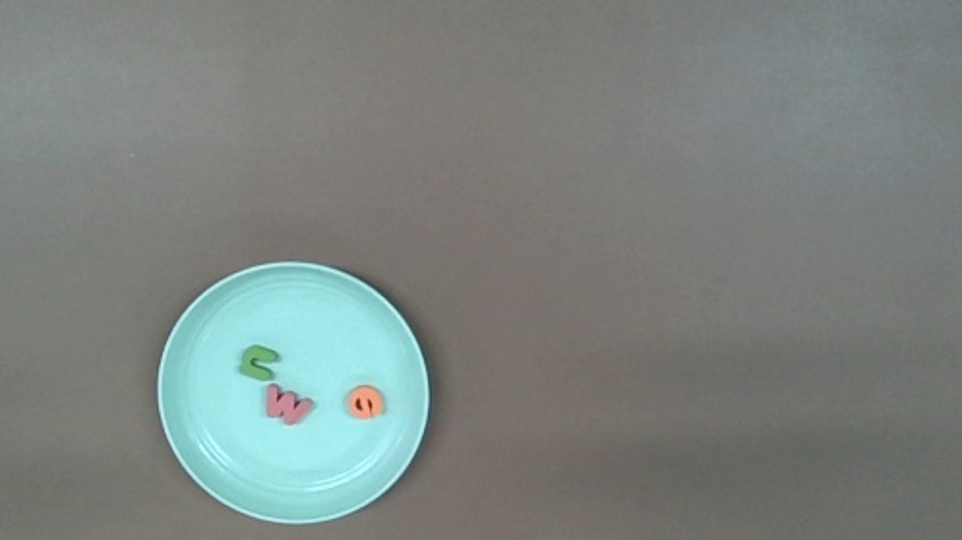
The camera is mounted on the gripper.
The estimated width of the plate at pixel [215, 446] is 20.0 cm.
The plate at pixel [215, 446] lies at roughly 57.2 cm from the camera.
